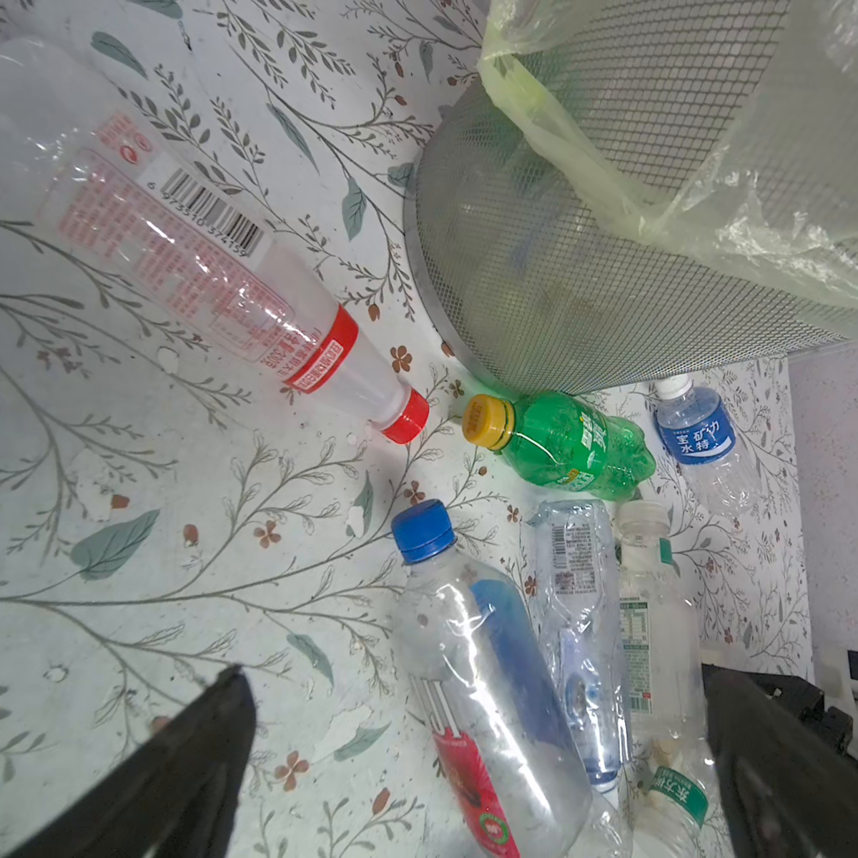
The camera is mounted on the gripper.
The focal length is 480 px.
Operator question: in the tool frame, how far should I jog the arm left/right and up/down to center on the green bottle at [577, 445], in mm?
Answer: right by 54 mm and down by 64 mm
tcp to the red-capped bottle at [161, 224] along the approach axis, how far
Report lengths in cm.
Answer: approx. 12.2 cm
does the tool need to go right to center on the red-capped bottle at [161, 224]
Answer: nope
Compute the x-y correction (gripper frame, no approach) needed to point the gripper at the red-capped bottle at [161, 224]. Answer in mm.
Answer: left by 119 mm and up by 71 mm
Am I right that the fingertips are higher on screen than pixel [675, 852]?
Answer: yep
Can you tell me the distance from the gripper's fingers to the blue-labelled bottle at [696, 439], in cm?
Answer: approx. 40.8 cm
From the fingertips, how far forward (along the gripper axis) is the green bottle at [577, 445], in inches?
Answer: approx. 8.3 in
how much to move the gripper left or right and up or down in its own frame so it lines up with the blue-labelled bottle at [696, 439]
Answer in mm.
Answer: right by 191 mm and down by 128 mm
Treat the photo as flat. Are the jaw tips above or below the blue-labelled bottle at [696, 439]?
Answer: below
